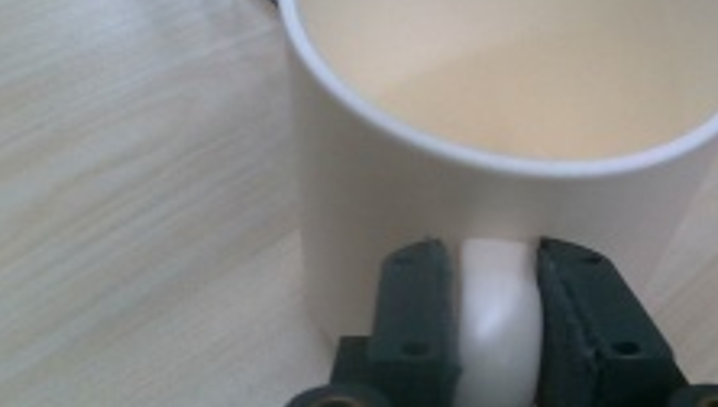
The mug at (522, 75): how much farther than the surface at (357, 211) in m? 0.068m.
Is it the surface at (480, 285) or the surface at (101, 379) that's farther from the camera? The surface at (101, 379).
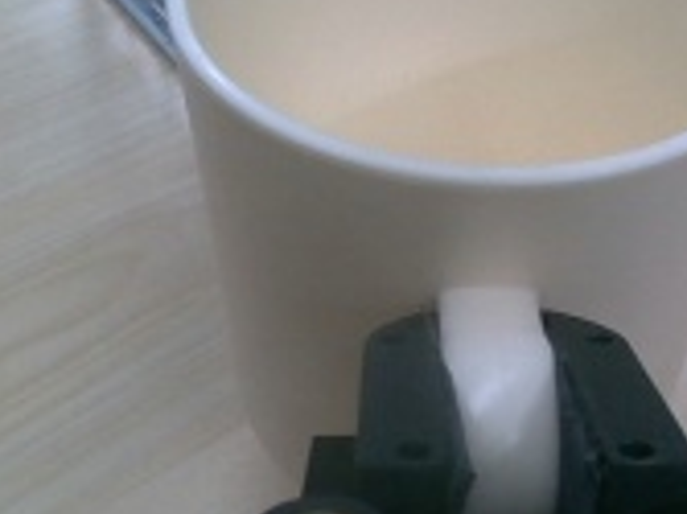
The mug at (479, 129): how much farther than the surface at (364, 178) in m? 0.103m.
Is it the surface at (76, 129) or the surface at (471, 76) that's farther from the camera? The surface at (76, 129).
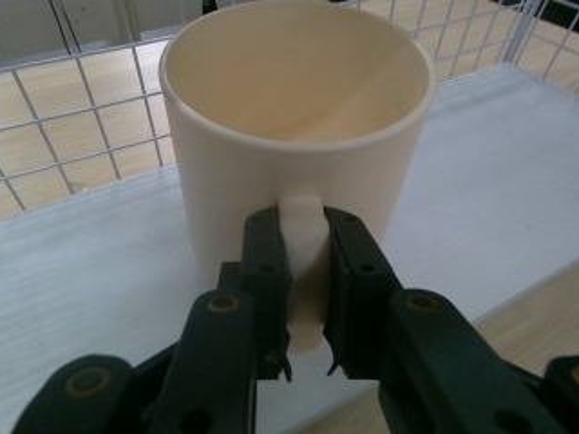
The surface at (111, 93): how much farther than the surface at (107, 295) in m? 0.136m.
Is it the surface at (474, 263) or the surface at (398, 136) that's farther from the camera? The surface at (474, 263).
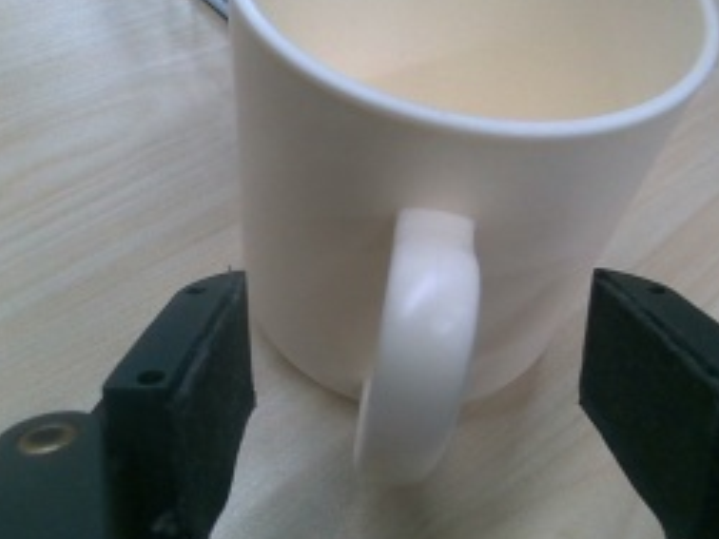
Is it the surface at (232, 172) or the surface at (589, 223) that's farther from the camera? The surface at (232, 172).
